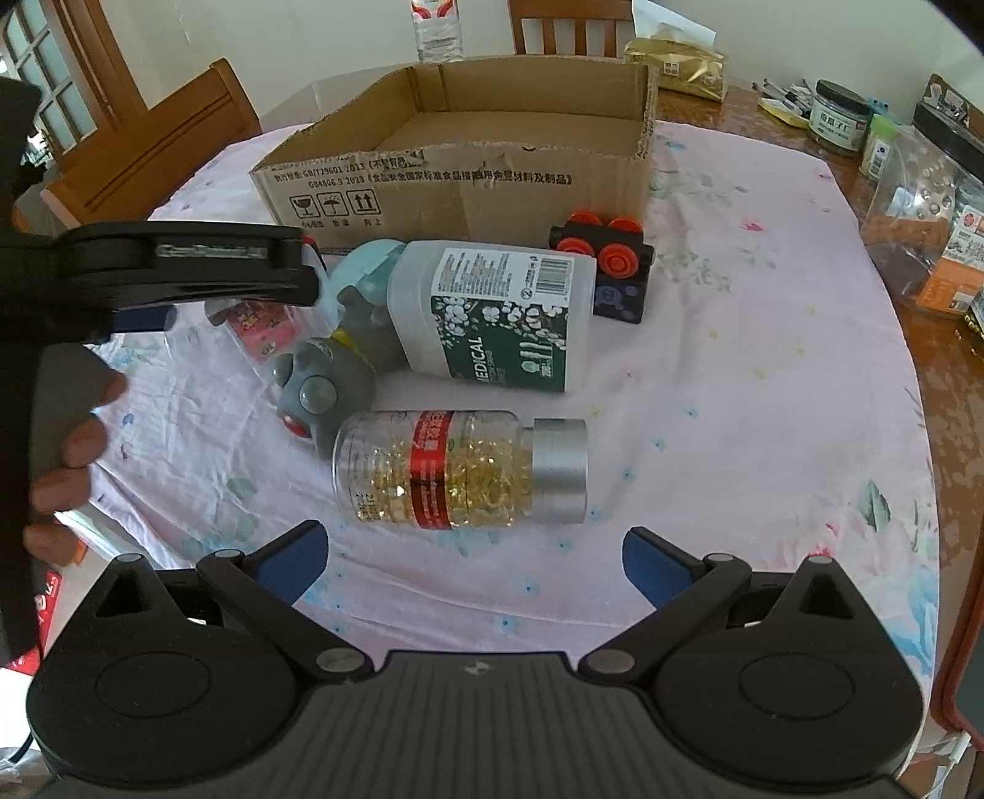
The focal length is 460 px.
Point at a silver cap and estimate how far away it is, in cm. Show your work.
Pixel: (558, 439)
Edge pixels: (559, 523), (560, 419)
Apparent size = sqrt((560 - 559)^2 + (523 - 419)^2) = 104 px
Real size ≈ 3.7 cm
Depth = focal length * real size / apparent size = 460 * 3.7 / 104 = 16.4 cm
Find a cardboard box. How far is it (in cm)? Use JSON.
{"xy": [490, 151], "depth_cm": 20.0}
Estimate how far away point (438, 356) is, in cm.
20.5
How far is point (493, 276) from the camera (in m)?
0.17
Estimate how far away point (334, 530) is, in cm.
19.2
